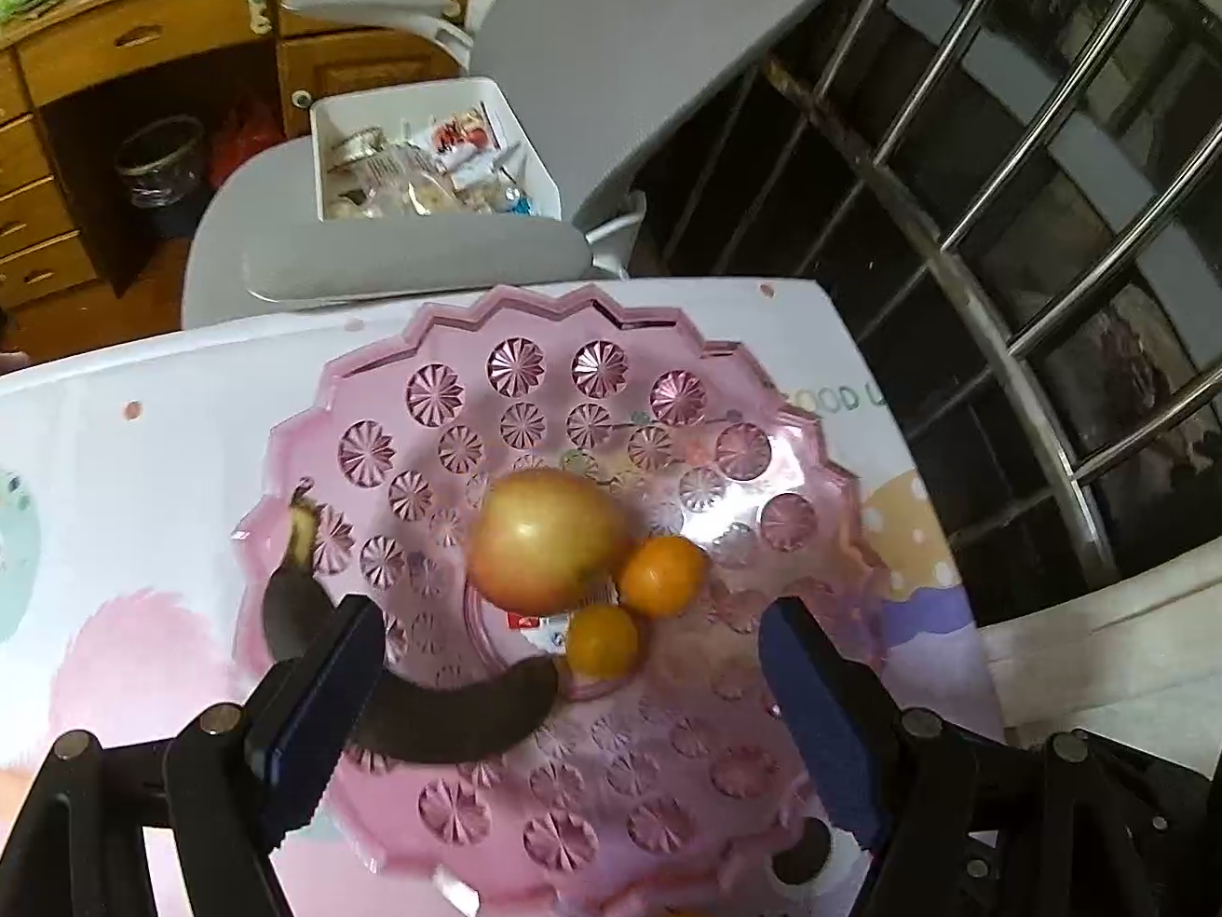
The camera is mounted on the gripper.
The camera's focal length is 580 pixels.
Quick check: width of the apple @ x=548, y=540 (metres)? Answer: approximately 0.067 m
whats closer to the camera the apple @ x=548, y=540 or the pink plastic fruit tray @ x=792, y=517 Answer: the apple
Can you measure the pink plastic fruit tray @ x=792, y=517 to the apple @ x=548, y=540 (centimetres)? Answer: approximately 13.0 cm
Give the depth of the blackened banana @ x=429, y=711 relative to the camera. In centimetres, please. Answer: approximately 18.8 cm
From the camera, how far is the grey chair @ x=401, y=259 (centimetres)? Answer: approximately 32.4 cm
